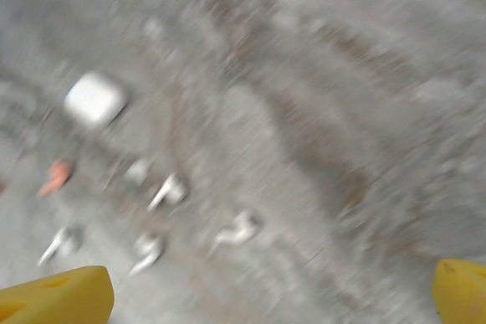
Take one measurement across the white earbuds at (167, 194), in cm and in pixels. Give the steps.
Physical size ≈ 2.1 cm
Edge pixels: (159, 189), (178, 202)
Size in the image = √((178 - 159)² + (202 - 189)²) = 23 px
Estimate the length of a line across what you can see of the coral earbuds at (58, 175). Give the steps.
Physical size ≈ 3.5 cm
Edge pixels: (49, 193), (66, 160)
Size in the image = √((66 - 49)² + (193 - 160)²) = 37 px
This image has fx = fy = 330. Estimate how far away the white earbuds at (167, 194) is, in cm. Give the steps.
Depth = focal length × physical size / size in the image = 330 × 2.1 / 23 = 30.1 cm
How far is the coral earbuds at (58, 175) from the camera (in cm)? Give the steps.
Depth = focal length × physical size / size in the image = 330 × 3.5 / 37 = 31.2 cm
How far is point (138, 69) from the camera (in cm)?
35.8
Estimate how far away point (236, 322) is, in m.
0.243
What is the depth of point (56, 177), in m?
0.307
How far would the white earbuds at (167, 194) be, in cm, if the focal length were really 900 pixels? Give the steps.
Depth = focal length × physical size / size in the image = 900 × 2.1 / 23 = 82.2 cm
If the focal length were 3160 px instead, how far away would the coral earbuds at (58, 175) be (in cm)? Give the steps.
Depth = focal length × physical size / size in the image = 3160 × 3.5 / 37 = 298.9 cm
